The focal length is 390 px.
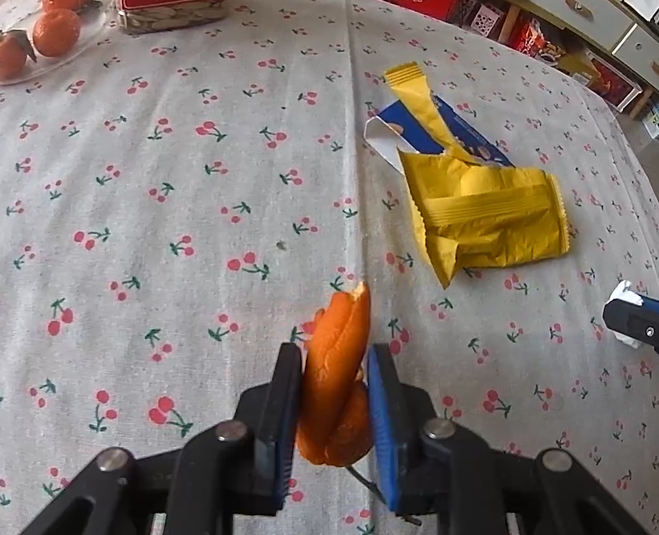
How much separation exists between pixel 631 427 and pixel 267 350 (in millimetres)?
247

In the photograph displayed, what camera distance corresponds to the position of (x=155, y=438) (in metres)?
0.132

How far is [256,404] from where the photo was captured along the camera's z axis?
89 millimetres

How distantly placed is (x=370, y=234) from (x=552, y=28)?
1.322 meters

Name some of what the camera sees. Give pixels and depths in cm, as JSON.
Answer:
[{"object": "cherry-print tablecloth", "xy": [96, 241], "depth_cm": 16.0}]

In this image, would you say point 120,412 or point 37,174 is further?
point 37,174

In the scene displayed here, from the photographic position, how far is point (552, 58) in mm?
968

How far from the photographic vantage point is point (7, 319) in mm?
132

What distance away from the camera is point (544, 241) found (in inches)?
8.41

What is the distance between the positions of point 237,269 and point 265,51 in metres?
0.170

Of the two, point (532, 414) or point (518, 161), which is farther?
point (518, 161)

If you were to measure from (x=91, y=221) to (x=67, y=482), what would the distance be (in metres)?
0.120

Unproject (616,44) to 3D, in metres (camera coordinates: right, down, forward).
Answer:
(0.998, -0.767, 0.909)

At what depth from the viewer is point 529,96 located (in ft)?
1.063

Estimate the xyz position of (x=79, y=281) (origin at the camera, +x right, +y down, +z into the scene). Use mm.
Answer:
(-113, 7, 150)

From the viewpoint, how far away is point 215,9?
0.794 ft

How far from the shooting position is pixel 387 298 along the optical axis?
18.6 centimetres

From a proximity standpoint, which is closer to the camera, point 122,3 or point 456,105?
point 122,3
